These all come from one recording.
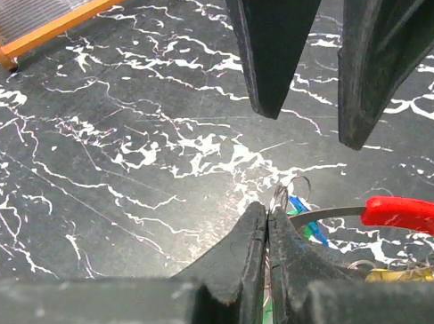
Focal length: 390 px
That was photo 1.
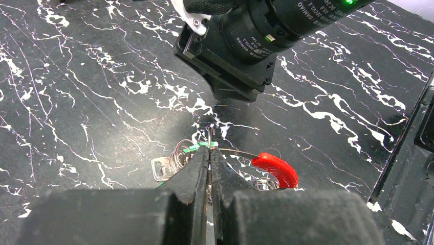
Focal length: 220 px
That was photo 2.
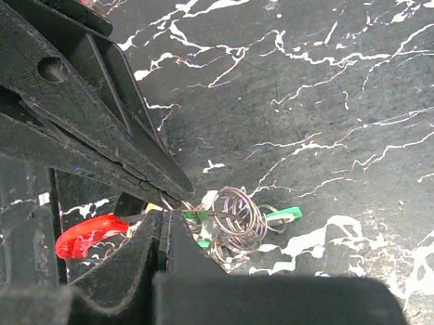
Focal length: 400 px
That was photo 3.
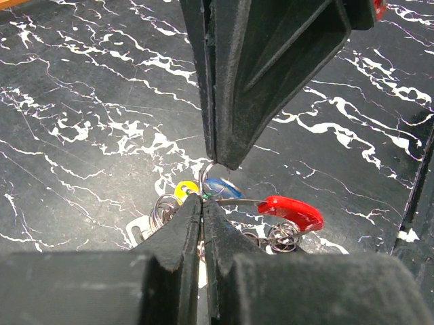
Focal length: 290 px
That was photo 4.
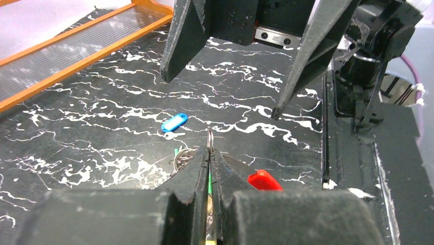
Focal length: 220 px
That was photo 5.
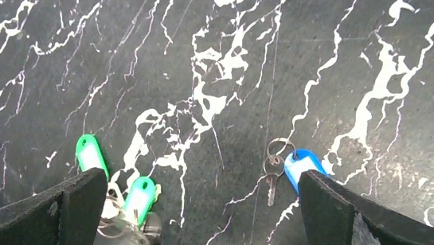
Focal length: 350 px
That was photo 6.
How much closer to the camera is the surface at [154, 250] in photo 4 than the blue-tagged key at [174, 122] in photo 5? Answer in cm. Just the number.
28.8
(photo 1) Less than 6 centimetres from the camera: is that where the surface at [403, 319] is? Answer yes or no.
Yes
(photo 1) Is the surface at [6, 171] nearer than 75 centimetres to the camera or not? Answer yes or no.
Yes
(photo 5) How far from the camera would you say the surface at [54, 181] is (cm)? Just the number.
31.0
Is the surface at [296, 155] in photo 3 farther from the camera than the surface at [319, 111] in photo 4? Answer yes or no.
No
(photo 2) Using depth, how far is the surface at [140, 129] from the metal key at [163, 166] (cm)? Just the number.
5.9
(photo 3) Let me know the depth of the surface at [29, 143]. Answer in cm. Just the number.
13.2
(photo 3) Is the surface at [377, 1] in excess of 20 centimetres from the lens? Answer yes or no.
Yes
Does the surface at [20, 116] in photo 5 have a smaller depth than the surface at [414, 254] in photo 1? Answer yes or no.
No
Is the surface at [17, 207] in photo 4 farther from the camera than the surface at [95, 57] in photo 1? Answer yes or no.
No
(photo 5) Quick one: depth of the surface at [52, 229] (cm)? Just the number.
3.0
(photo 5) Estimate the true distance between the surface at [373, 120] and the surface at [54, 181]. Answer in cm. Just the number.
48.2
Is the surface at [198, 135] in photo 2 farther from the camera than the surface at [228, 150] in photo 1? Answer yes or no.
No
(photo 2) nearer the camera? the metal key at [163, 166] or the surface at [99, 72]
metal key at [163, 166]
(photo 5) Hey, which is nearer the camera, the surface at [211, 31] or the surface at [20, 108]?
surface at [211, 31]
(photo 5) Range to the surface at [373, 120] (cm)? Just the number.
34.0
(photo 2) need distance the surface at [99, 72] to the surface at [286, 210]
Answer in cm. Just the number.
34.8
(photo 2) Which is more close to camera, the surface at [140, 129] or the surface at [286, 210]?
surface at [286, 210]
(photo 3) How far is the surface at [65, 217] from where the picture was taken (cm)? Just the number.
31.3
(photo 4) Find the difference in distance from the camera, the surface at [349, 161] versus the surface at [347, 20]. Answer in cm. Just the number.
18.4
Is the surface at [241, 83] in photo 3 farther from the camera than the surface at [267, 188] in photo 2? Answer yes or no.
Yes
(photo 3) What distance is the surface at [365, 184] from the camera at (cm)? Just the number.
26.7
